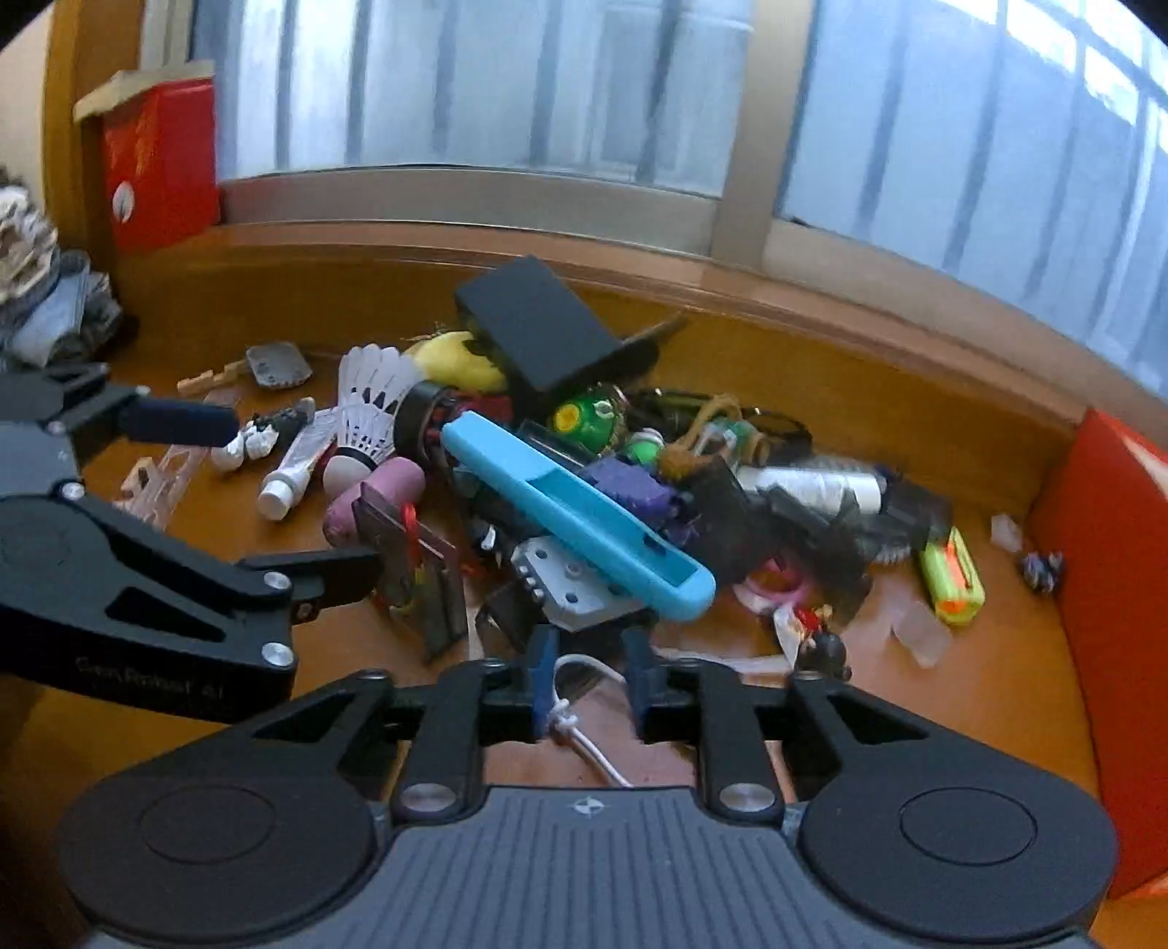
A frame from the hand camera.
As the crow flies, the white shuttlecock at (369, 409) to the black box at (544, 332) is 10.7 cm.
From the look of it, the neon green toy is 26.6 cm from the camera.
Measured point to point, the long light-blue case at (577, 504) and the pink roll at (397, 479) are 9.2 cm apart.
